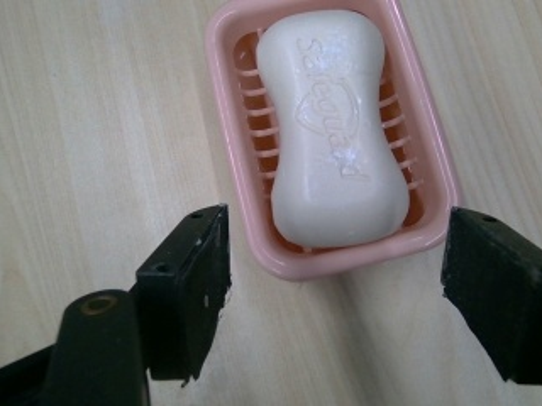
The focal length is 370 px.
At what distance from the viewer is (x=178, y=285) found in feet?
0.226

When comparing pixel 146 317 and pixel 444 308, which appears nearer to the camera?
pixel 146 317

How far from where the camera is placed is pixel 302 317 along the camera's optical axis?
0.168 meters

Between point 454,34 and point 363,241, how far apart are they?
12.6 cm

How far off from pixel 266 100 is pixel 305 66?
0.039 meters

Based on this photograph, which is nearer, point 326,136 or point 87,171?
point 326,136

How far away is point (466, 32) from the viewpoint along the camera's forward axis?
0.179m

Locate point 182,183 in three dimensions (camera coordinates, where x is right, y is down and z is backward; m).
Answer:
(-0.043, -0.009, -0.183)

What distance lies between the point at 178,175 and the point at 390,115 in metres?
0.104

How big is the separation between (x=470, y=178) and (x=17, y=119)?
0.748 feet

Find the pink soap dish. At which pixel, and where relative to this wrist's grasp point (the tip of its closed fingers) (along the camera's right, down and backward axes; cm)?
(234,159), offset (-3.2, -2.4, -3.8)

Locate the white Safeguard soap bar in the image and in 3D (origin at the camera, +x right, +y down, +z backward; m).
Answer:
(332, 127), at (0.022, -0.027, -0.130)

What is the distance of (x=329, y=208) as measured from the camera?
0.420 feet

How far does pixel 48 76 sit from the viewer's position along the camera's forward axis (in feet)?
0.654

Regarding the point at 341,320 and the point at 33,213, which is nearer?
the point at 341,320

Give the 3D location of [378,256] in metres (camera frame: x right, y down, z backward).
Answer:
(0.041, 0.020, -0.136)

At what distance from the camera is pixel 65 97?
19.7cm

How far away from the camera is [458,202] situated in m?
0.137

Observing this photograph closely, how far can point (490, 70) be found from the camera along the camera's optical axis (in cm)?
17.5
